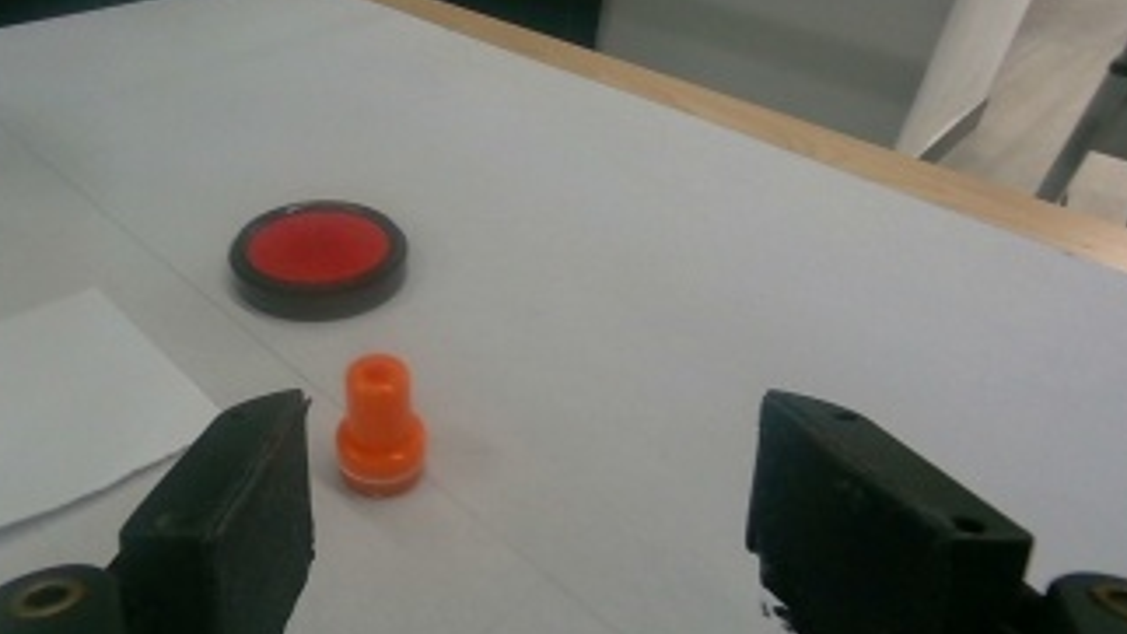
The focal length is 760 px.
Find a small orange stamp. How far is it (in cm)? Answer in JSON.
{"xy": [379, 425], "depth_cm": 20.7}
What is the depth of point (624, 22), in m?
1.709
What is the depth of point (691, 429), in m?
0.246
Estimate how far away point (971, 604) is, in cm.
6.7
